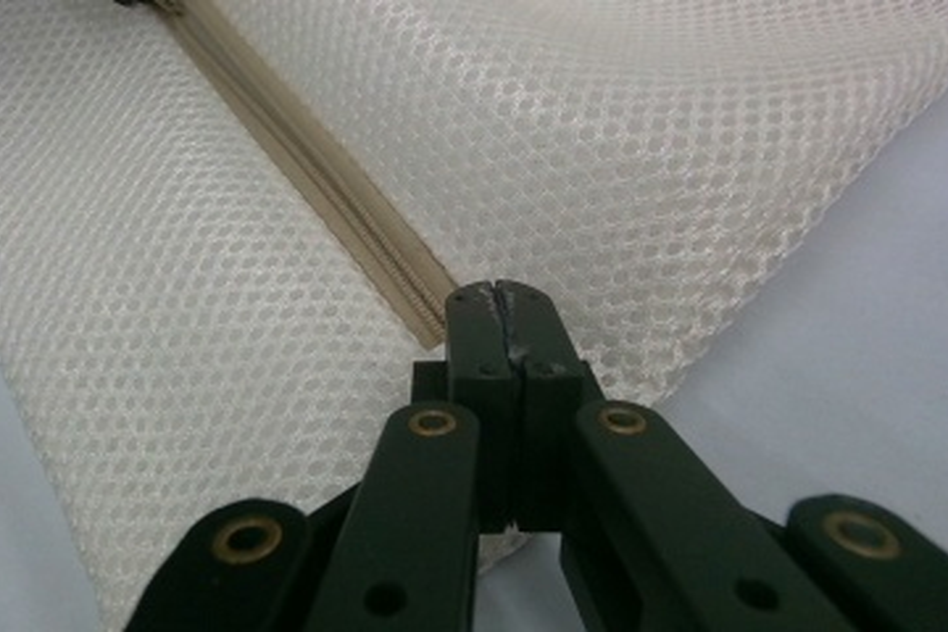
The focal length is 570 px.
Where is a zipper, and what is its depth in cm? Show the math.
Pixel: (325, 169)
Edge pixels: (288, 178), (333, 141)
Apparent size = √((333 - 288)² + (178 - 141)²) = 58 px
True size ≈ 1.3 cm
Depth = focal length × true size / apparent size = 570 × 1.3 / 58 = 12.8 cm
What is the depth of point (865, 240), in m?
0.126
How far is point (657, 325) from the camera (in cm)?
9.5
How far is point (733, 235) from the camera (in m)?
0.095
